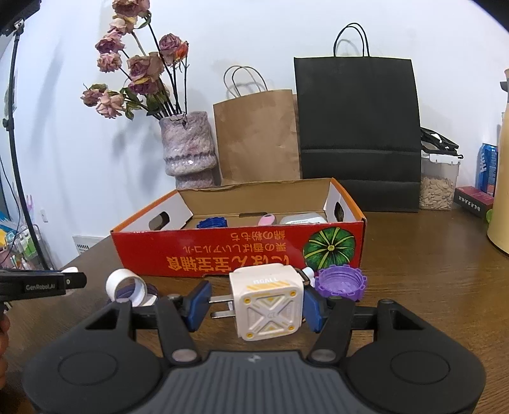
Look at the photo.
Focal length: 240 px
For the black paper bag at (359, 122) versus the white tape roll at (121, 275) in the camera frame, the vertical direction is up.
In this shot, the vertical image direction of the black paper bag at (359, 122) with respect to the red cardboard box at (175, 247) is up.
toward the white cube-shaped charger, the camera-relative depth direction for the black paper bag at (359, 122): closer
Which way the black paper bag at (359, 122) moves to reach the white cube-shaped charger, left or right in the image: left.
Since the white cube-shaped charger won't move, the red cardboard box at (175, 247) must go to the right in the image to meet it.
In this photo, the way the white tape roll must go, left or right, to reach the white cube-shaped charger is right.
